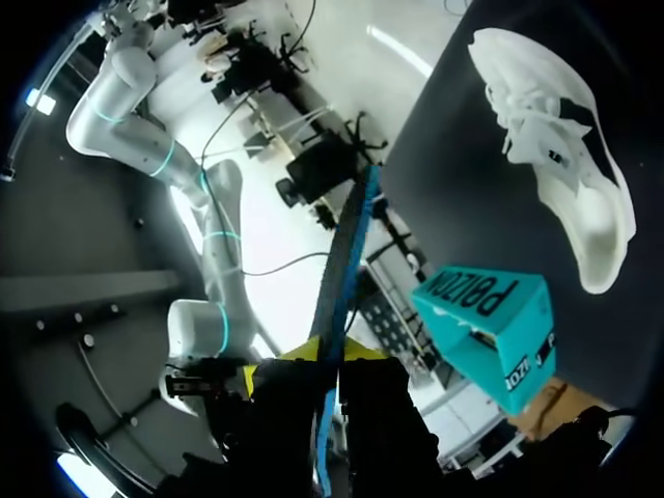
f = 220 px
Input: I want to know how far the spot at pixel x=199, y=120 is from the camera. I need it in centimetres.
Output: That's 300.5 cm.
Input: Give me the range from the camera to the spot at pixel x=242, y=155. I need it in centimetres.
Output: Roughly 303.8 cm from the viewpoint.
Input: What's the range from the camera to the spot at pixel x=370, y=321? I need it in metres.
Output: Maybe 2.671 m.
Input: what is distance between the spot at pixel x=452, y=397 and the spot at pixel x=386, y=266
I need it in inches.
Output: They're about 91.3 in apart.
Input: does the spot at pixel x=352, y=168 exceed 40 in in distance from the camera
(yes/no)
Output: yes
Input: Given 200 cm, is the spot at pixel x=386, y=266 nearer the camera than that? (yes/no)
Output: no
